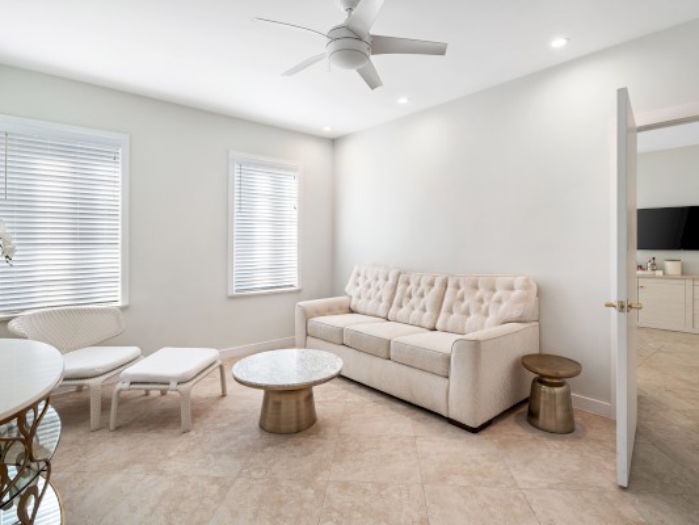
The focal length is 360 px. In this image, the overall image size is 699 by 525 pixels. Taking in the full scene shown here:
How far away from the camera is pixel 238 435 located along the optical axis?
98.5 inches

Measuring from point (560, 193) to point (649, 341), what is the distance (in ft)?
11.0

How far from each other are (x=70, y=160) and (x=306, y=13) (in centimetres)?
251

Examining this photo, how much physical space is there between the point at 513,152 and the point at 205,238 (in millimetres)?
3254

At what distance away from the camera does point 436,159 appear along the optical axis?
3858mm

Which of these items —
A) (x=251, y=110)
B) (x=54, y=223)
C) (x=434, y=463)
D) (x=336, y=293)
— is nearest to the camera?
(x=434, y=463)

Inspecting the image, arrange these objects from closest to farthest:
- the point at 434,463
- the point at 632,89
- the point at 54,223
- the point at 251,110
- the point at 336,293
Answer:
1. the point at 434,463
2. the point at 632,89
3. the point at 54,223
4. the point at 251,110
5. the point at 336,293

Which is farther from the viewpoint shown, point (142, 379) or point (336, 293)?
point (336, 293)

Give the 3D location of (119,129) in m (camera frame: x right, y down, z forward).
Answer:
(-2.18, -1.27, 3.53)

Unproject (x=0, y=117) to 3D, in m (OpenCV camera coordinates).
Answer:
(-2.79, -1.16, 2.99)

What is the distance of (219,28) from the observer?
2.51m

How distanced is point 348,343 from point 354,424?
911mm

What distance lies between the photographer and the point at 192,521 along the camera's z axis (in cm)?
170

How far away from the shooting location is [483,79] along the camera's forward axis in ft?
10.5

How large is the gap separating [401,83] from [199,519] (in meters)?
3.48

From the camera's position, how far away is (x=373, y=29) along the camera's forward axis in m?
2.55

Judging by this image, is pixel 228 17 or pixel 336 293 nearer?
pixel 228 17

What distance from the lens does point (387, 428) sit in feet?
8.43

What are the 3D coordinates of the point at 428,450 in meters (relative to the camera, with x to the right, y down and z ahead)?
(0.50, 1.18, 2.27)

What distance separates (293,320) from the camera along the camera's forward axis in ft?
15.8

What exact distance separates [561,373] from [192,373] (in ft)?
8.44

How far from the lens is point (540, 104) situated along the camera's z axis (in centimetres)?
303
